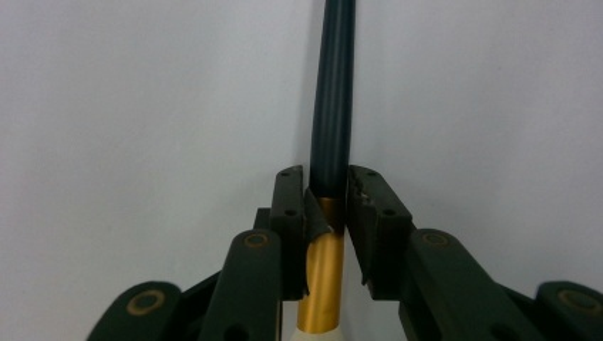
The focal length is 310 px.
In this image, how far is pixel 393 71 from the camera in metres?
0.105

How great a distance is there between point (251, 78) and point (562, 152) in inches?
4.45

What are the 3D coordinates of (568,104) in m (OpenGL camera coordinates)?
(0.093, 0.023, -0.107)

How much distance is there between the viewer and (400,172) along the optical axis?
0.109 meters

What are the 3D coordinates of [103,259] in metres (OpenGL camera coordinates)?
(-0.072, -0.032, -0.111)

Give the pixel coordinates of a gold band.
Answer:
[322,277]

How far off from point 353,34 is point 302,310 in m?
0.084

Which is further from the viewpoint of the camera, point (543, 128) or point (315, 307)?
point (543, 128)

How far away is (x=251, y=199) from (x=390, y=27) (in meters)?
0.076

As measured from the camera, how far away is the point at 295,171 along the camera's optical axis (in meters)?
0.091

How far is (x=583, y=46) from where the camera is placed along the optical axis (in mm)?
105

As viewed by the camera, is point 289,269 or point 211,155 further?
point 211,155

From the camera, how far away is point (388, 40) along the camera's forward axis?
0.341 feet

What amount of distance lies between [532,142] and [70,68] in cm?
16.2

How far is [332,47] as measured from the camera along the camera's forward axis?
87 mm

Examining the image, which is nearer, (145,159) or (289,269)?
(289,269)

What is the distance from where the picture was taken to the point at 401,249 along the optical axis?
7.0cm

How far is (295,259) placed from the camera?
0.071 meters
